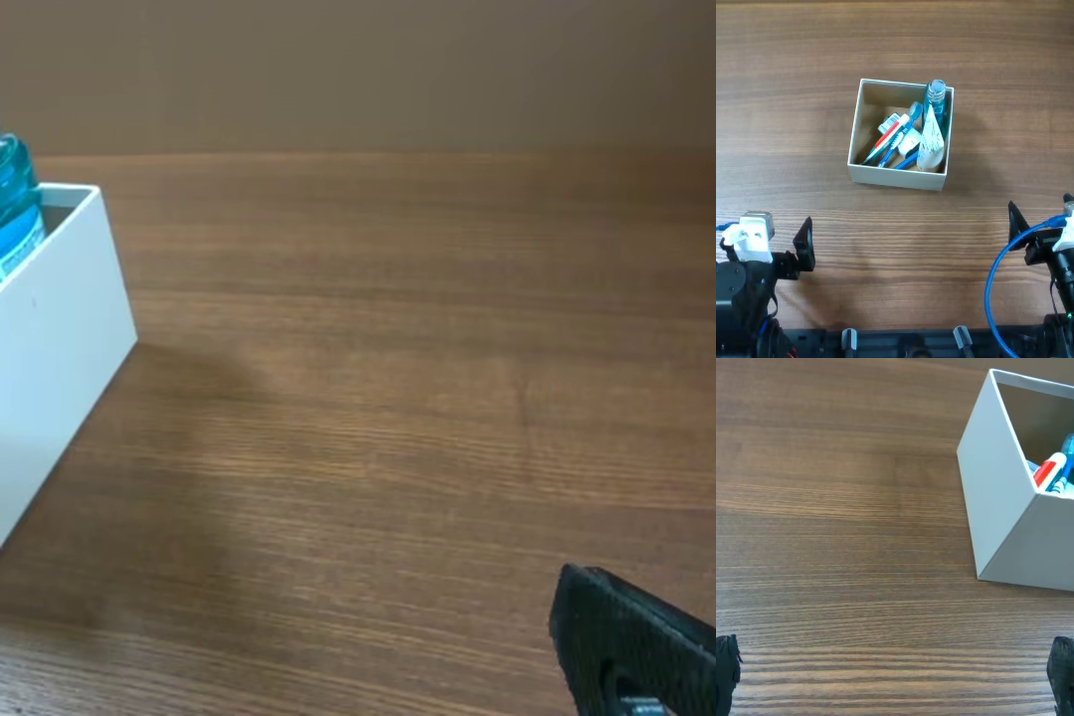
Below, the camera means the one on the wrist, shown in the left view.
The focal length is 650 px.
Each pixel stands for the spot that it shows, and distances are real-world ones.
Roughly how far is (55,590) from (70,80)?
48.6 cm

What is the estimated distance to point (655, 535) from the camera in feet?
0.96

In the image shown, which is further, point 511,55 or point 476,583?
point 511,55

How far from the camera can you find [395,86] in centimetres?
56.4

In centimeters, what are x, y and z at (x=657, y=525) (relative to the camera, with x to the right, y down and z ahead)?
(12.5, 7.2, 29.6)

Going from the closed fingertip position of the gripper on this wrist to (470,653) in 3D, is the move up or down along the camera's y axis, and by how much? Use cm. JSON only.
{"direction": "down", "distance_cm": 7.5}

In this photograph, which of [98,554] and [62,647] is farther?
[98,554]

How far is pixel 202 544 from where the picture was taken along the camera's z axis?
0.28 m

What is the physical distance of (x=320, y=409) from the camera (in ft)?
1.13

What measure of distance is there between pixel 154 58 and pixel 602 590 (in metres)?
0.58

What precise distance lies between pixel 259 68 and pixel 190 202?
0.448 feet

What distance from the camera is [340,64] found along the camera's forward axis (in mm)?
552

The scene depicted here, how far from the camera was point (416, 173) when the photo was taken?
1.840 feet

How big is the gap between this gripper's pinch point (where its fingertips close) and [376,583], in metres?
0.18

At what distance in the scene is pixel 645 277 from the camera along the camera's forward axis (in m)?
0.44

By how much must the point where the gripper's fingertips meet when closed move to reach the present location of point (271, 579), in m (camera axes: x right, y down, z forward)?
(-0.022, 0.058, 0.172)

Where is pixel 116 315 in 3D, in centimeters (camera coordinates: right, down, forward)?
(-13.6, -2.4, 34.7)

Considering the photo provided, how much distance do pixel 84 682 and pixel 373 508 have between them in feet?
0.46

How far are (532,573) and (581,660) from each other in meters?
0.19

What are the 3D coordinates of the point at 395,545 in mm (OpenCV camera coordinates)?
(14, 80, 282)

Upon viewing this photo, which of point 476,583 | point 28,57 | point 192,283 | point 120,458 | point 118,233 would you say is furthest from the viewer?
point 28,57

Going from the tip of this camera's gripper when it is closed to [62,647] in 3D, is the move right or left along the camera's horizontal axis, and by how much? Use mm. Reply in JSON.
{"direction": "left", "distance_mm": 101}

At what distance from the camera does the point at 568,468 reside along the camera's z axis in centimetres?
31.9

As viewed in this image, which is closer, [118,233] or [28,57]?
[118,233]

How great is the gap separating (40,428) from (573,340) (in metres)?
0.29

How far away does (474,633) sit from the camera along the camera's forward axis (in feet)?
0.83

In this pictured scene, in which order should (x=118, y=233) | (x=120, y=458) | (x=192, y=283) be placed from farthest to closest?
(x=118, y=233), (x=192, y=283), (x=120, y=458)
